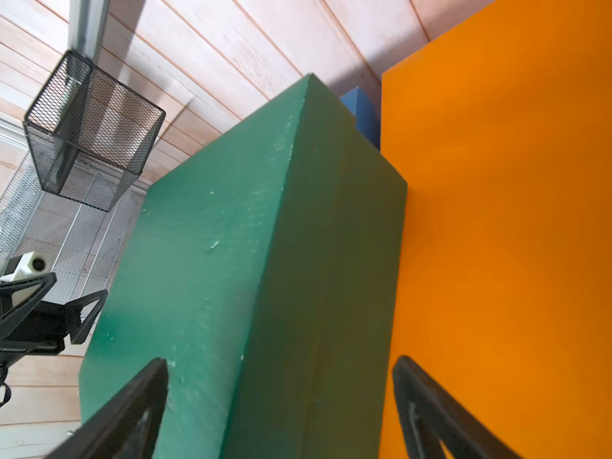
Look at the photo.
Of the spot at (407, 61) and the spot at (507, 337), the one nearer the lens is the spot at (507, 337).
In the comparison between the spot at (170, 157) and the spot at (485, 377), the closer to the camera is the spot at (485, 377).
Between the spot at (485, 377) and the spot at (507, 337), the distance is 0.9 inches.
Relative to the camera, the spot at (173, 30) sits at a depth of 12.6 inches.
